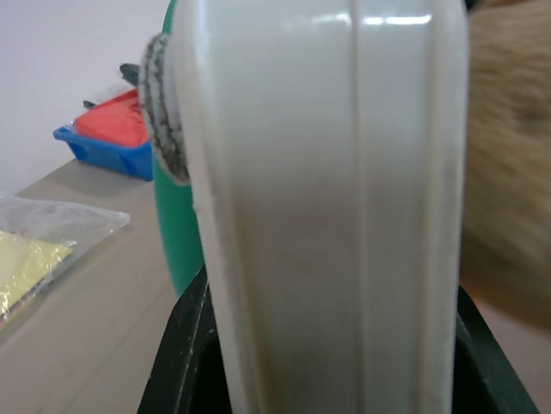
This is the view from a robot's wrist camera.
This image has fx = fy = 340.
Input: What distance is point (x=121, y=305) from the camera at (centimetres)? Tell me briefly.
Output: About 32.1 centimetres from the camera.
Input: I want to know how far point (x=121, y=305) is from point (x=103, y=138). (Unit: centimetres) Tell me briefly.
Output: Estimated: 30.3 centimetres.
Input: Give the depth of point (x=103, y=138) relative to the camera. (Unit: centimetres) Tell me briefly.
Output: 51.6 centimetres or so.
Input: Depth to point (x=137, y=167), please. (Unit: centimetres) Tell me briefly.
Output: Around 49.8 centimetres.
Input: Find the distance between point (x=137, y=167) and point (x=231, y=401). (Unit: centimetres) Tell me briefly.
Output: About 48.7 centimetres, straight-line.
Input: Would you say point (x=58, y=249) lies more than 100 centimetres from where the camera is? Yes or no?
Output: no
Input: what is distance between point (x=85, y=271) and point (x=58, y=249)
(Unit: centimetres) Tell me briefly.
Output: Just about 5.5 centimetres.
